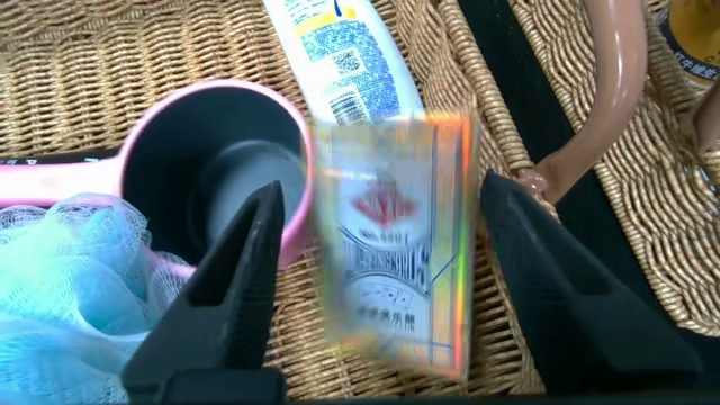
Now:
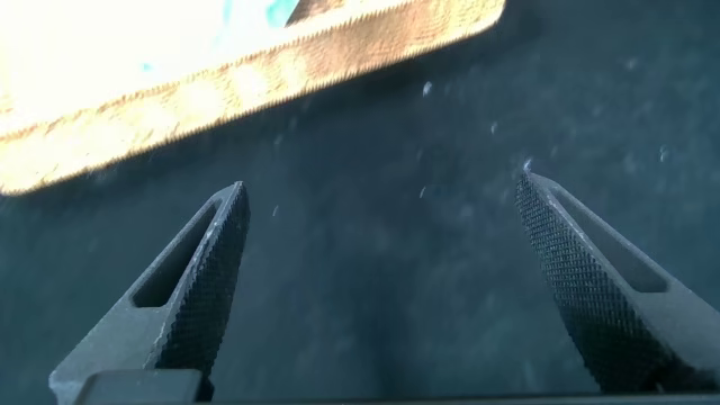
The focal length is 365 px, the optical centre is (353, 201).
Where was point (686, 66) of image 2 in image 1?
out of view
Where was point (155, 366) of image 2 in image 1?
on the gripper
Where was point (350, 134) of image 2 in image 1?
out of view
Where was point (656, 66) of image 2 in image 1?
out of view
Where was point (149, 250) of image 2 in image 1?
out of view
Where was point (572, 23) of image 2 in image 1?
out of view
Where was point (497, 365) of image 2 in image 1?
out of view
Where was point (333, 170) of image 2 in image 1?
out of view
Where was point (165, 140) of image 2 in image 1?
out of view
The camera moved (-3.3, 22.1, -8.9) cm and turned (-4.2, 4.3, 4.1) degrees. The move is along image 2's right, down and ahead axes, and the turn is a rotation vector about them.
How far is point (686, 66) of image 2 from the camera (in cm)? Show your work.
In image 1: out of view, so can't triangulate
Estimated depth ≈ 27.7 cm
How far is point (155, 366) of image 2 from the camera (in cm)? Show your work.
In image 1: it moves with the camera, so can't triangulate
Estimated depth ≈ 6.2 cm
